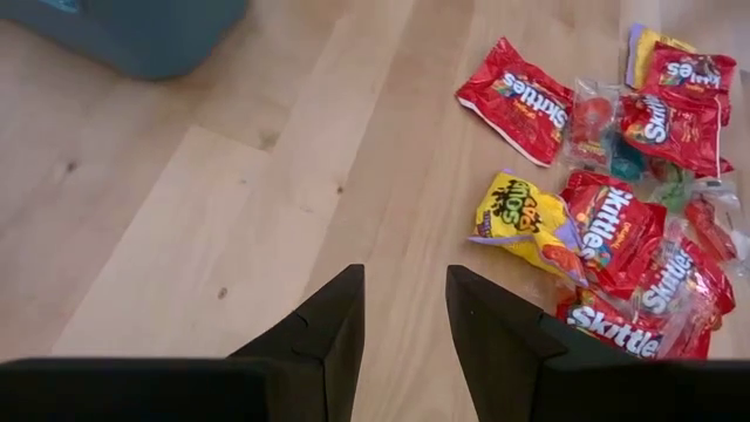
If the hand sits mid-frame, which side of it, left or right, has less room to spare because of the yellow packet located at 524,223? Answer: Right.
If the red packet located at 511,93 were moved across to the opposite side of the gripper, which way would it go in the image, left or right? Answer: Left.
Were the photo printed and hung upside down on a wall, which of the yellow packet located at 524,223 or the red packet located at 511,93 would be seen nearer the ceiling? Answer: The yellow packet.
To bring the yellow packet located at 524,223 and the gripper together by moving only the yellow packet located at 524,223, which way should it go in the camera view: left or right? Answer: Left.
